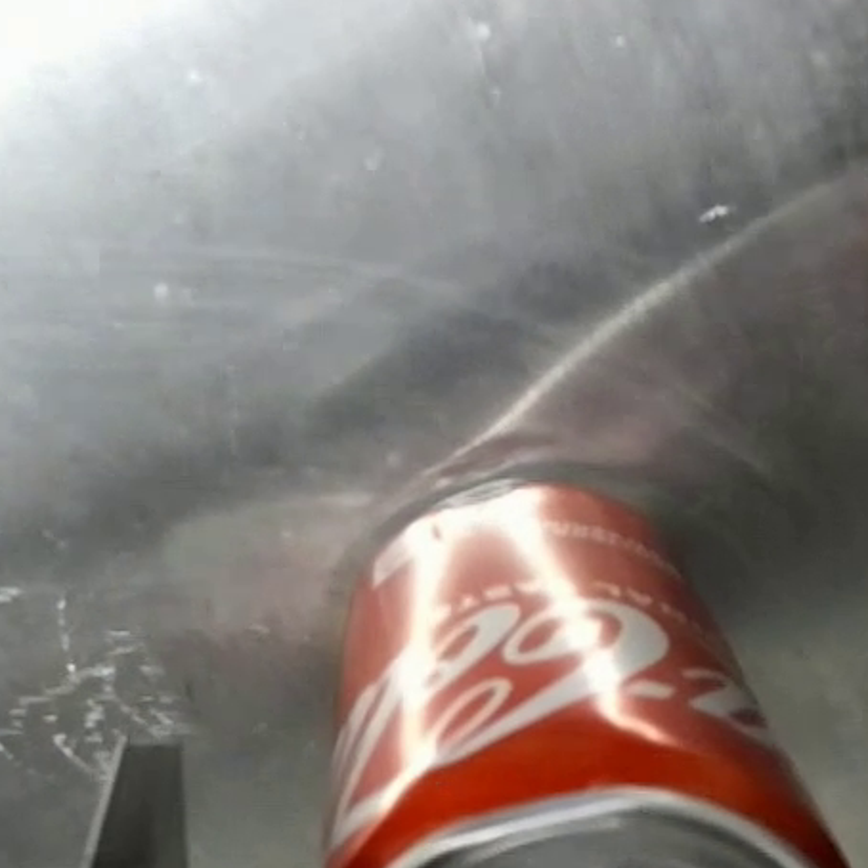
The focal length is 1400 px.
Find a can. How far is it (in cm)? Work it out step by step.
Position in the image: (551, 666)
Endpoints: (335, 800), (798, 775)
Size in pixels = sqrt((798 - 335)^2 + (800 - 775)^2) = 464 px
Physical size: about 4.8 cm
Depth = focal length * physical size / size in pixels = 1400 * 4.8 / 464 = 14.5 cm
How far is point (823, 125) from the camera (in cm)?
20.1
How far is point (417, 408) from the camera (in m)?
0.22
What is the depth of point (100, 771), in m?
0.25
